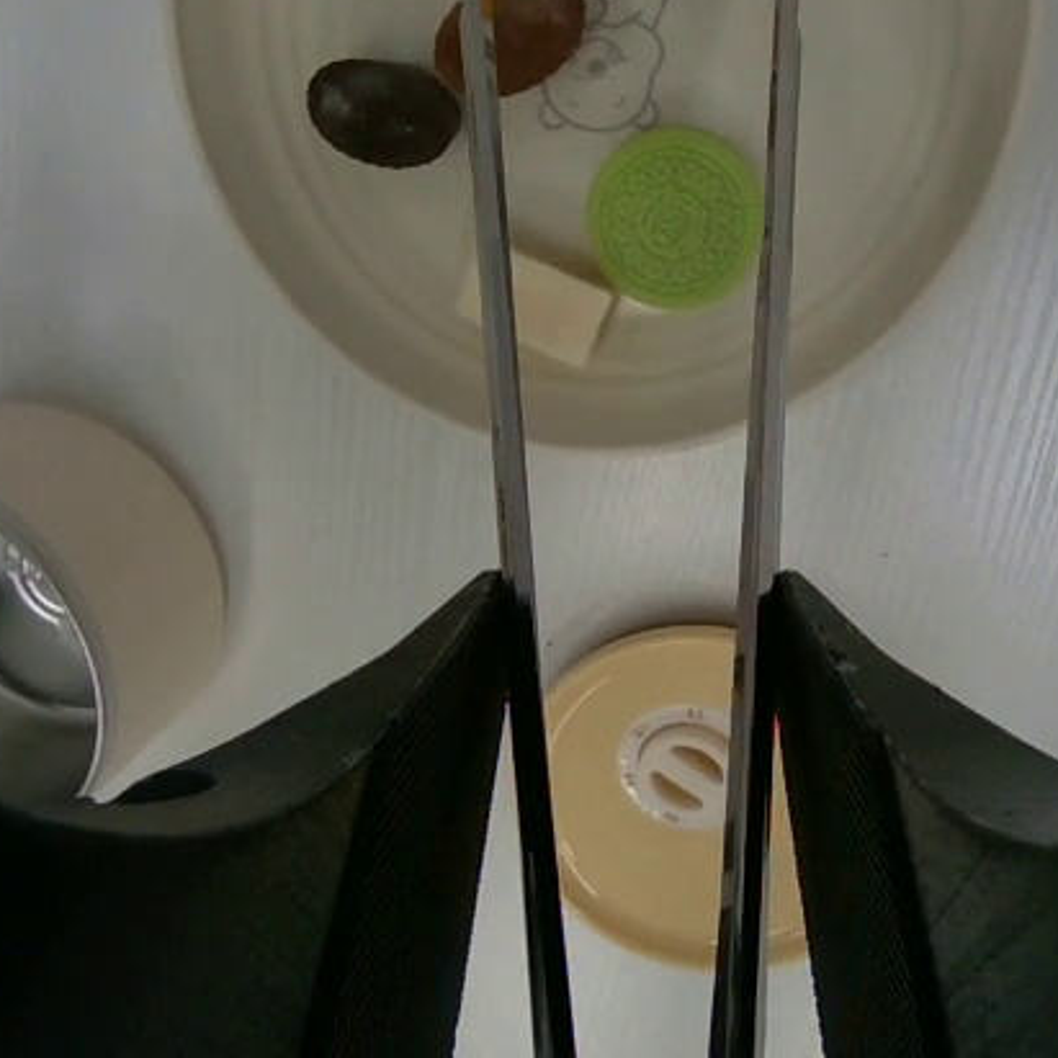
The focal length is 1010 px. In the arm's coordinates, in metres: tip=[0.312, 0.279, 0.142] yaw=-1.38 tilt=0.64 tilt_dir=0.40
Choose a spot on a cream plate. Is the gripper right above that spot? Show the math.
Cream plate: at (946, 209)
Where the gripper would land: (705, 430)
Offset right in the image ≈ 0.054 m
Offset up in the image ≈ 0.054 m
Image right, in the arm's axes = (cos(yaw), sin(yaw)) = (cos(-1.38), sin(-1.38)) = (0.190, -0.982)
Image up, in the arm's axes = (-sin(yaw), cos(yaw)) = (0.982, 0.190)
Move = offset right × image right + offset up × image up = 0.054 × (0.190, -0.982) + 0.054 × (0.982, 0.190) = (0.063, -0.043) m
Goal = tip + move = (0.312, 0.279) + (0.063, -0.043) = (0.375, 0.236) m
Distance to move = √(0.063² + (-0.043)²) = 0.076 m
Lined up (within 0.02 m)? 0.076 ≥ 0.02, so no
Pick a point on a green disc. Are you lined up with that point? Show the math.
Green disc: at (675, 214)
Where the gripper would land: (705, 430)
Offset right in the image ≈ -0.010 m
Offset up in the image ≈ 0.051 m
Image right, in the arm's axes = (cos(yaw), sin(yaw)) = (cos(-1.38), sin(-1.38)) = (0.190, -0.982)
Image up, in the arm's axes = (-sin(yaw), cos(yaw)) = (0.982, 0.190)
Move = offset right × image right + offset up × image up = -0.010 × (0.190, -0.982) + 0.051 × (0.982, 0.190) = (0.048, 0.020) m
Goal = tip + move = (0.312, 0.279) + (0.048, 0.020) = (0.360, 0.299) m
Distance to move = √(0.048² + 0.020²) = 0.052 m
Lined up (within 0.02 m)? 0.052 ≥ 0.02, so no
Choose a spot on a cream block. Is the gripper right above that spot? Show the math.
Cream block: at (534, 305)
Where the gripper would land: (705, 430)
Offset right in the image ≈ -0.043 m
Offset up in the image ≈ 0.029 m
Image right, in the arm's axes = (cos(yaw), sin(yaw)) = (cos(-1.38), sin(-1.38)) = (0.190, -0.982)
Image up, in the arm's axes = (-sin(yaw), cos(yaw)) = (0.982, 0.190)
Move = offset right × image right + offset up × image up = -0.043 × (0.190, -0.982) + 0.029 × (0.982, 0.190) = (0.020, 0.048) m
Goal = tip + move = (0.312, 0.279) + (0.020, 0.048) = (0.332, 0.327) m
Distance to move = √(0.020² + 0.048²) = 0.052 m
Lined up (within 0.02 m)? 0.052 ≥ 0.02, so no
